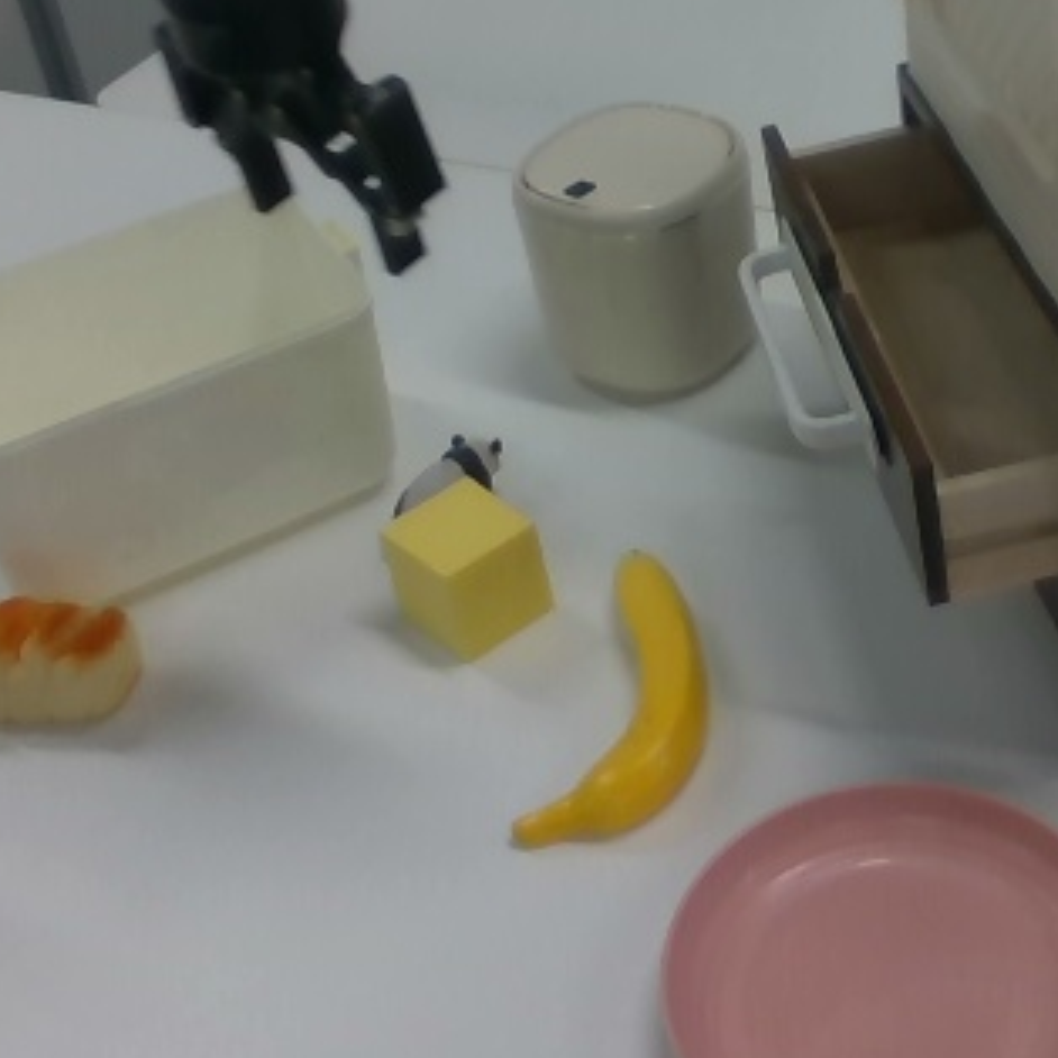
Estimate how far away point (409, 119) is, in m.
0.869
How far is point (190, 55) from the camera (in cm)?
86.2
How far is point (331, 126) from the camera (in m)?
0.883
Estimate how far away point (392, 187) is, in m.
0.871
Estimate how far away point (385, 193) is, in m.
0.879
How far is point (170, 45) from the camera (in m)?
0.923
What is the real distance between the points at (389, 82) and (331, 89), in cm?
2.8
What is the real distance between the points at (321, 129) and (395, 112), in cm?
4.2
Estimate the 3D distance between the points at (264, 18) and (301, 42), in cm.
2.1
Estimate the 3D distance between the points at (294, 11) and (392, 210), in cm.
9.5
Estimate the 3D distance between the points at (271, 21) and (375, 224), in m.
0.109
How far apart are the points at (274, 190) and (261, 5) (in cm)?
16.0
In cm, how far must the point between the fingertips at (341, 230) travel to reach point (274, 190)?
4.5
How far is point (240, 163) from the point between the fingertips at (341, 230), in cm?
5.7
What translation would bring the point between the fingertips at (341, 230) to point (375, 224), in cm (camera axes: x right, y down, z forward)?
2.4, -0.1, -5.4
